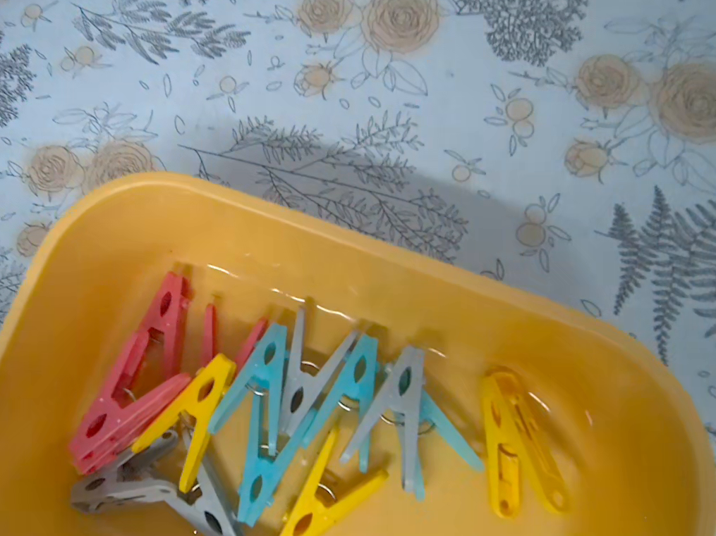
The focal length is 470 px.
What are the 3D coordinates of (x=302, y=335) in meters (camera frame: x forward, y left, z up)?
(0.220, 0.027, -0.030)

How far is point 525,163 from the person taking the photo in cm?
26.0

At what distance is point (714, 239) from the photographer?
0.253m

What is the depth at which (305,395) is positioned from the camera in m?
0.209

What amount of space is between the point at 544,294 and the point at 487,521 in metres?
0.101

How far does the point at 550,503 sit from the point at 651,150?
0.165 metres

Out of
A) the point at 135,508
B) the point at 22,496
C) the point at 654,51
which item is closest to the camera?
the point at 22,496

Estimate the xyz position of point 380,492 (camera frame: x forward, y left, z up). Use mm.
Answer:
(211, -9, -96)

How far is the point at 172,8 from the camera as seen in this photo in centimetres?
27.8

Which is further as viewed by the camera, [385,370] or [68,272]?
[385,370]

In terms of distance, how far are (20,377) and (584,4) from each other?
0.319m

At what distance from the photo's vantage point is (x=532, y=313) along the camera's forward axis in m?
0.171

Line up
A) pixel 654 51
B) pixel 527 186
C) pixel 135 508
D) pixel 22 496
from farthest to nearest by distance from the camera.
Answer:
1. pixel 654 51
2. pixel 527 186
3. pixel 135 508
4. pixel 22 496

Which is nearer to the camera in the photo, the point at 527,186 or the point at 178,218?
the point at 178,218

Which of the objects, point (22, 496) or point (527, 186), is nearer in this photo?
point (22, 496)

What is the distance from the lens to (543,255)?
0.813 feet

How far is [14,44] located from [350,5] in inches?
7.88

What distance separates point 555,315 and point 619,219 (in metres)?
0.107

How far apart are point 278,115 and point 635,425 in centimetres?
20.7

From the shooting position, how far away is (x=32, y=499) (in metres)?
0.172

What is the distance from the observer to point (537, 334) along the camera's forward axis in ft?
0.607

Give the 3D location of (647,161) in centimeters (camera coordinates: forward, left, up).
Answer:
(26.3, -13.3, 4.5)

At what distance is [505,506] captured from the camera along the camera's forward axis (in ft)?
0.697
